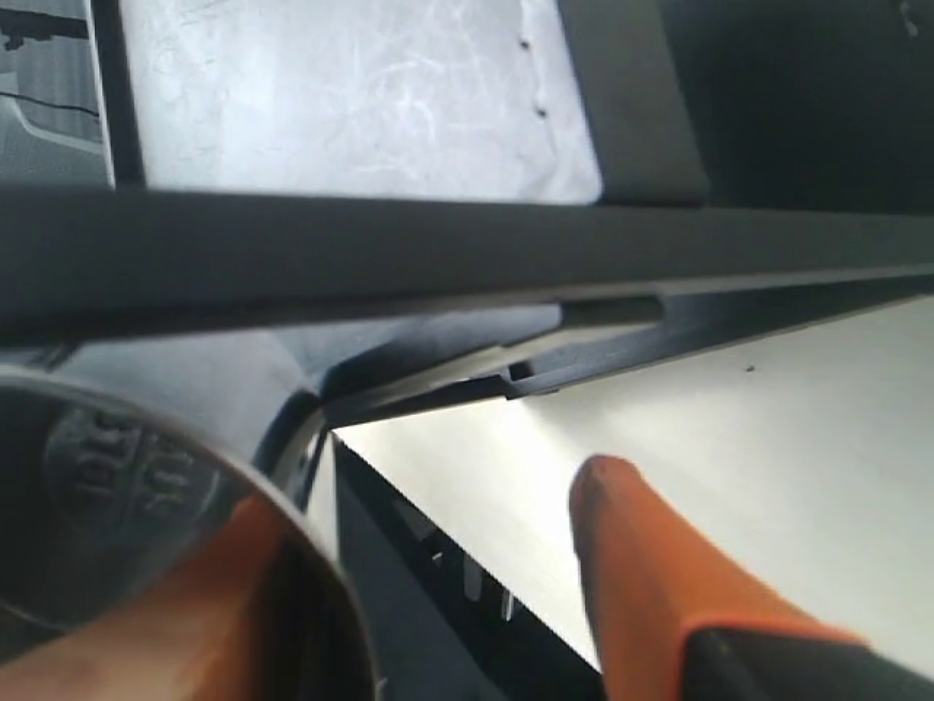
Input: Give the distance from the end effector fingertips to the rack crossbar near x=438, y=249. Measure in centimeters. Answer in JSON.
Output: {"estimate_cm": 5.9}
